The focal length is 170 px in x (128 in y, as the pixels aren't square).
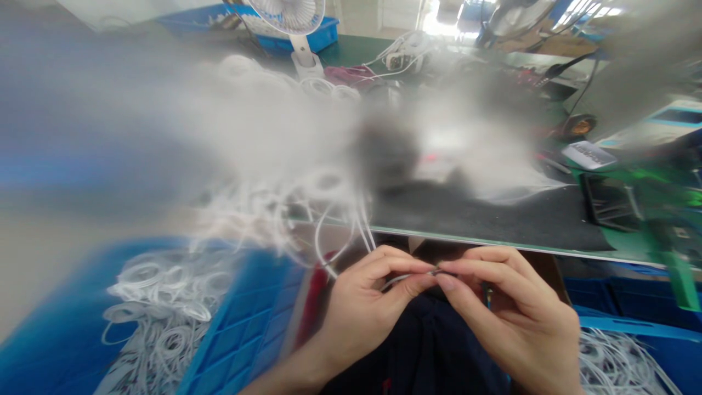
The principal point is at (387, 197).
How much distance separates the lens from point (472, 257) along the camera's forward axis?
0.159m

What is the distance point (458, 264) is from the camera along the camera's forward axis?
0.144 m

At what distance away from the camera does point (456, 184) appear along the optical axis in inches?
13.43

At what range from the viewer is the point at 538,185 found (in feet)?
1.153

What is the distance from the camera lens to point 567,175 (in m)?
0.379

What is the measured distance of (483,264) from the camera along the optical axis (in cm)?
13.7

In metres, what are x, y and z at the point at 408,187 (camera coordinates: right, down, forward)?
(0.040, -0.025, 0.334)

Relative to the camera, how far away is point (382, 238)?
1.589 ft

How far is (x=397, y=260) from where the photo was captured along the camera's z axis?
0.171 meters

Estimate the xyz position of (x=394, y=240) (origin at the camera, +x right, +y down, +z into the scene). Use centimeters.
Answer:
(1.9, 16.3, 49.0)

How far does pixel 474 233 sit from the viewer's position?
30.2 cm

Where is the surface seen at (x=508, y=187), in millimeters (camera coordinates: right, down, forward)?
(242, -28, 346)
